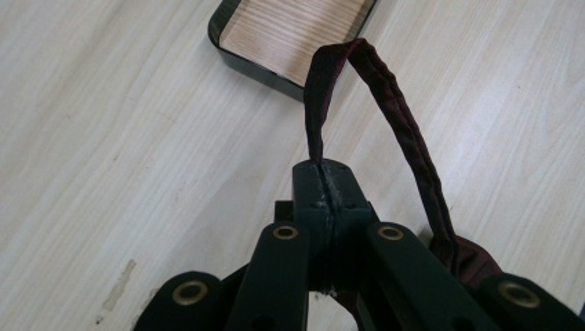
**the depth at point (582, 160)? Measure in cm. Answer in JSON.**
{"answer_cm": 21.9}

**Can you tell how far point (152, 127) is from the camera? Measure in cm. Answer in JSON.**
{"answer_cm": 23.1}

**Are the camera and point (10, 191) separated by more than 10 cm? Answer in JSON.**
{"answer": true}

